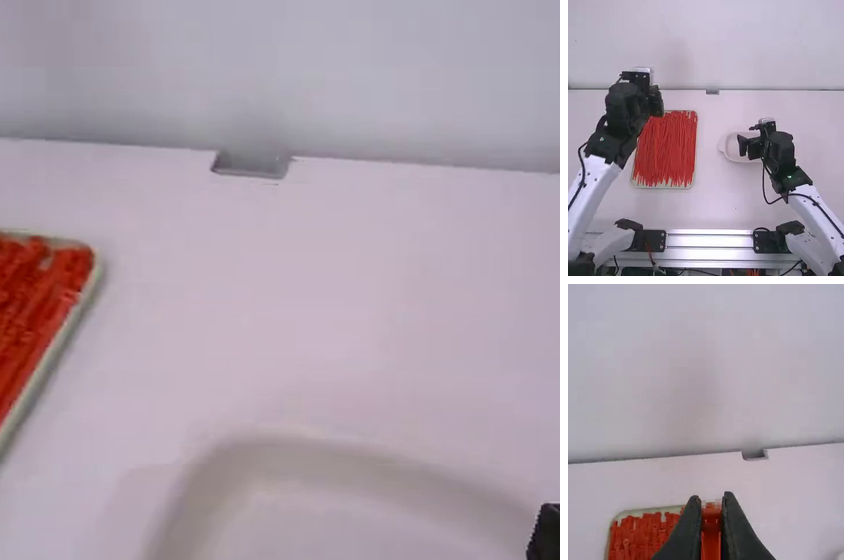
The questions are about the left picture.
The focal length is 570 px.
Is the bowl at (x=328, y=559) right of the gripper or left of it?
(A) right (B) left
-> (A)
remaining TCP advance to the bowl at (x=328, y=559)?
(A) 94 millimetres (B) 271 millimetres (C) 134 millimetres (D) 190 millimetres
-> (C)
